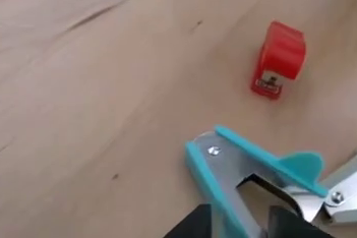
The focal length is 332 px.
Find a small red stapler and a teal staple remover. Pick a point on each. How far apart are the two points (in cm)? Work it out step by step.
Small red stapler: at (277, 55), depth: about 15.0 cm
Teal staple remover: at (234, 231), depth: about 11.3 cm
Gap across the image: about 7.6 cm
Depth gap = 15.0 - 11.3 = 3.7 cm
Distance = sqrt(gap across the image^2 + depth gap^2) = sqrt(7.6^2 + 3.7^2) = 8.5 cm
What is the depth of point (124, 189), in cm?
12.6
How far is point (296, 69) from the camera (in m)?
0.150
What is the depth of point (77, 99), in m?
0.136
